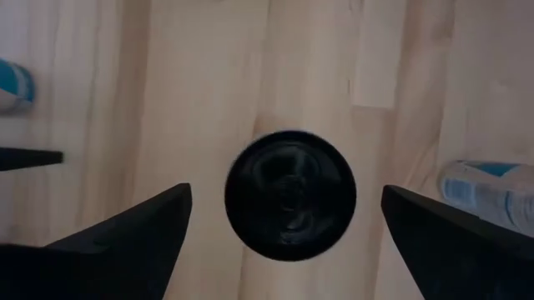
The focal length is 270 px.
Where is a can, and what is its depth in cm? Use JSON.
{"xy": [17, 87], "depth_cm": 23.8}
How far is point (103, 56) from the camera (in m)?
0.256
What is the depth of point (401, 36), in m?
0.266
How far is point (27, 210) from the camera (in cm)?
26.0
